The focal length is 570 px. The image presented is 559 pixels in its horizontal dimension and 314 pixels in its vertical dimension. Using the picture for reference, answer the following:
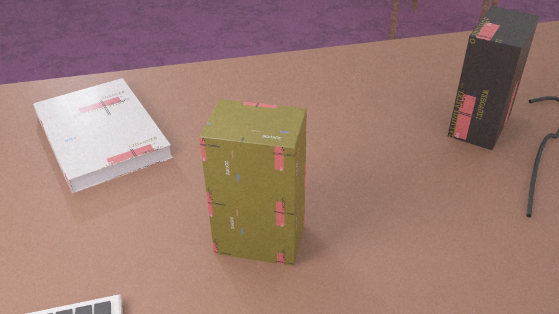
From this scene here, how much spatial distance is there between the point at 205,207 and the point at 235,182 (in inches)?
5.99

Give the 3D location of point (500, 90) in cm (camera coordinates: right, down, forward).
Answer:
(28.7, -8.6, 73.9)

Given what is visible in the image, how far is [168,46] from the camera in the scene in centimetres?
264.6

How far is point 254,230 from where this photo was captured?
614mm

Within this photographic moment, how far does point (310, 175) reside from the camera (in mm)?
760

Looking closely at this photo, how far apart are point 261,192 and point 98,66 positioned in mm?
2133

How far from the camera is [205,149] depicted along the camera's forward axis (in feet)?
1.822

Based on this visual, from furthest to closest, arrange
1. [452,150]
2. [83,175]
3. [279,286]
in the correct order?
[452,150] → [83,175] → [279,286]

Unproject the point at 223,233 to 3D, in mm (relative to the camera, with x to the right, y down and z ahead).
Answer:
(-62, 85, 628)

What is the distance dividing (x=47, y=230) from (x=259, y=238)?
26.6 cm

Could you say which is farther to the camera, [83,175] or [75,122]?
[75,122]

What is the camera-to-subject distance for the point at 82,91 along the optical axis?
88.4 cm

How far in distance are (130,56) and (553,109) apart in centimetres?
206.2

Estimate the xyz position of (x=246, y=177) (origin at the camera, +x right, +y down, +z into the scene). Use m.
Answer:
(-0.033, 0.020, 0.567)

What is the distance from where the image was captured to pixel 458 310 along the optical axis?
591mm

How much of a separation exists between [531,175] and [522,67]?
0.500ft

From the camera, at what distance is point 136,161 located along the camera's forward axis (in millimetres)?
765

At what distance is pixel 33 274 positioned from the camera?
63.5 centimetres

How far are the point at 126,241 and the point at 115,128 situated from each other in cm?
20.2

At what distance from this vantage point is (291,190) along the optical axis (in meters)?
0.566

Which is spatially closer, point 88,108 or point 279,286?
point 279,286

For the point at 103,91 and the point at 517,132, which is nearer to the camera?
the point at 517,132

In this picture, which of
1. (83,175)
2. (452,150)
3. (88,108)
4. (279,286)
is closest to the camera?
(279,286)
